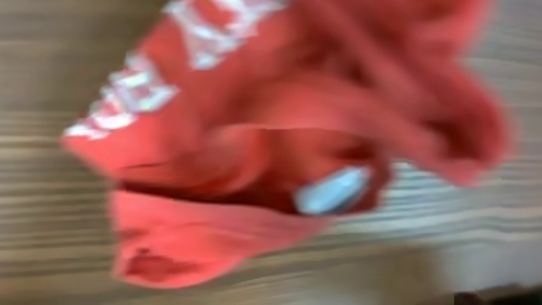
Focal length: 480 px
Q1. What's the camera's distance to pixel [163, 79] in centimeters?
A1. Pixel [163, 79] sits about 23 centimeters away.

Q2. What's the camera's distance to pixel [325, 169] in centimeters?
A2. Pixel [325, 169] sits about 24 centimeters away.

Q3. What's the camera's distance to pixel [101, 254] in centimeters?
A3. Pixel [101, 254] sits about 31 centimeters away.

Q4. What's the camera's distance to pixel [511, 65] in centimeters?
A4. Pixel [511, 65] sits about 38 centimeters away.

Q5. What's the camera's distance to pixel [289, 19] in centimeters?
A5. Pixel [289, 19] sits about 22 centimeters away.

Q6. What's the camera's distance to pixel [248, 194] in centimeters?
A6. Pixel [248, 194] sits about 25 centimeters away.

